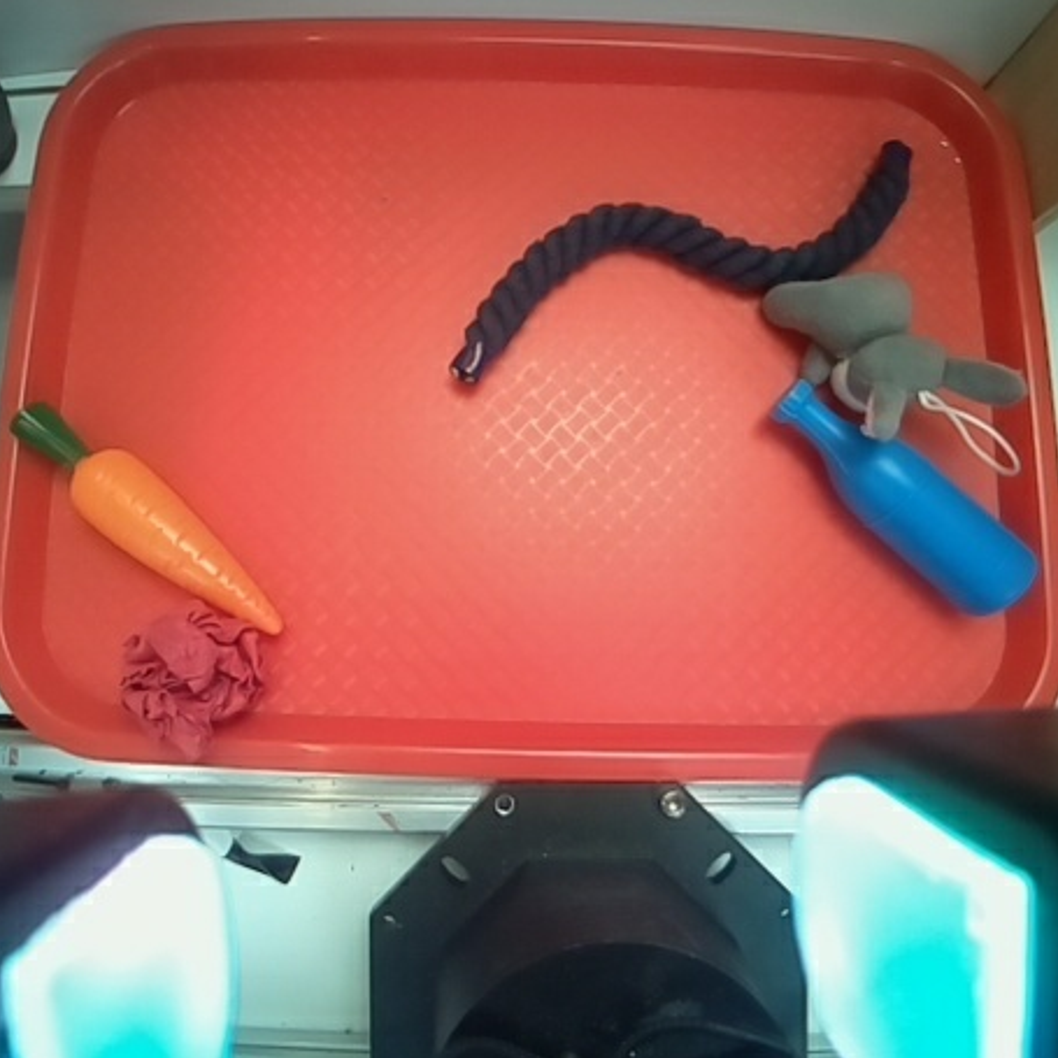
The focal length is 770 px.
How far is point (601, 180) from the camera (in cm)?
31.4
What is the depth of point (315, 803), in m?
0.28
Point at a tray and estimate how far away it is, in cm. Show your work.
Pixel: (515, 726)
Edge pixels: (1, 393), (1052, 407)
Span in the image = sqrt((1052 - 1)^2 + (407 - 393)^2) = 1051 px
Physical span: about 41.0 cm
Distance = focal length * physical span / span in the image = 770 * 41.0 / 1051 = 30.0 cm
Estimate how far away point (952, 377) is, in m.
0.27
